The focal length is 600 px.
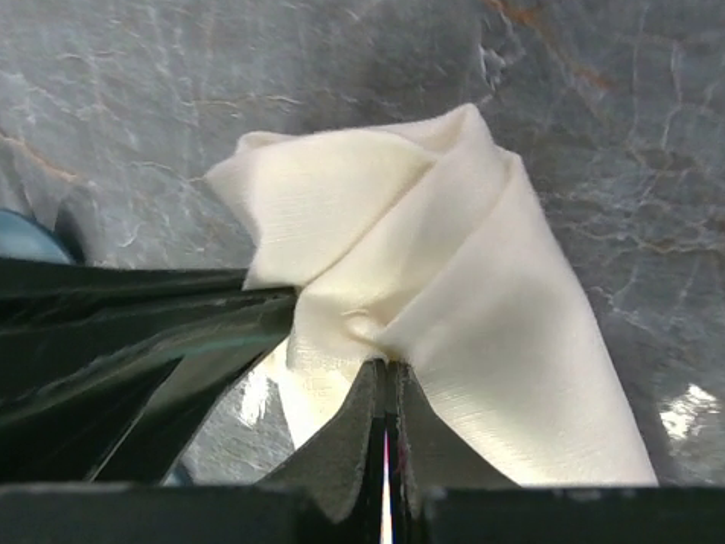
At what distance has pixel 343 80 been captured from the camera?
0.482 ft

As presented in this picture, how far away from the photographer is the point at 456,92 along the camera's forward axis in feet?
0.43

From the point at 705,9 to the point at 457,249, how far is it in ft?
0.20

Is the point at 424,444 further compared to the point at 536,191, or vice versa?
the point at 536,191

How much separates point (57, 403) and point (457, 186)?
0.273 ft

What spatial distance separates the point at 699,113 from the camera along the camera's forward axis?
0.348 feet

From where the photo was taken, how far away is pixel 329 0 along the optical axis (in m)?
0.14

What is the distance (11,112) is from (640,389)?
0.24m

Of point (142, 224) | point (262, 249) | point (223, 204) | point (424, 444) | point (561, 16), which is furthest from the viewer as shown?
point (142, 224)

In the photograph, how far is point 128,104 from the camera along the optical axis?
0.20 metres

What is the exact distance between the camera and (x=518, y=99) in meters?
0.12

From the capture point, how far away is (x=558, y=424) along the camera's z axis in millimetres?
128

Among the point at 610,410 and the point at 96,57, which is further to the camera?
the point at 96,57

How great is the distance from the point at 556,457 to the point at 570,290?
0.04 metres

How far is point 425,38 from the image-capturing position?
13.2 cm

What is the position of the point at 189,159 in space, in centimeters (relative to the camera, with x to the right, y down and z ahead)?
(-5.3, -3.5, 18.9)

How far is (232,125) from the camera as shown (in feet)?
0.57

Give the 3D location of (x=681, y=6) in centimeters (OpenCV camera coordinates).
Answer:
(5.6, -4.7, 10.2)

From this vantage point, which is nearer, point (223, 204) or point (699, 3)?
point (699, 3)

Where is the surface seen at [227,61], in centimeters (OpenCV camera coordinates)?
(-3.6, -5.7, 16.6)

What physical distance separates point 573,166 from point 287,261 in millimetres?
67

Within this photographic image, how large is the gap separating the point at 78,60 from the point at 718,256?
0.648ft

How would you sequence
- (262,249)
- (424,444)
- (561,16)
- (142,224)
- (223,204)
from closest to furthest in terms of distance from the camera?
(424,444) < (561,16) < (262,249) < (223,204) < (142,224)
